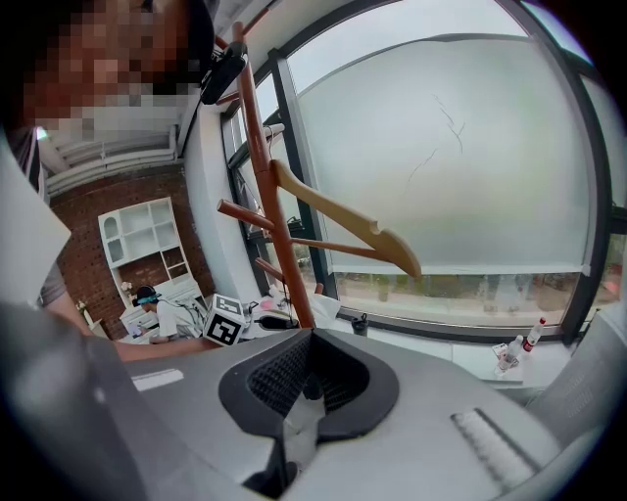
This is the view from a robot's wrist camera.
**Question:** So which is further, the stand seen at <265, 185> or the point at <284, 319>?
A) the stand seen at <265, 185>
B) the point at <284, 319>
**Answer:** B)

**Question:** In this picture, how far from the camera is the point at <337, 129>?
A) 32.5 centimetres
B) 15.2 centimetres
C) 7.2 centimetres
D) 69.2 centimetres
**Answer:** D)

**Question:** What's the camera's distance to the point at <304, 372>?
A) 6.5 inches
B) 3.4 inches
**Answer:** B)

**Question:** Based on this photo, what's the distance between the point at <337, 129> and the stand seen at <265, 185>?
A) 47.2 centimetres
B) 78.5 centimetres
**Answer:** B)

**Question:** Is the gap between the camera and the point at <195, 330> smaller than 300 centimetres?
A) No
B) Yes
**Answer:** B)

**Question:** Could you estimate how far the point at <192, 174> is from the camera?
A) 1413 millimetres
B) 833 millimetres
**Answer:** A)

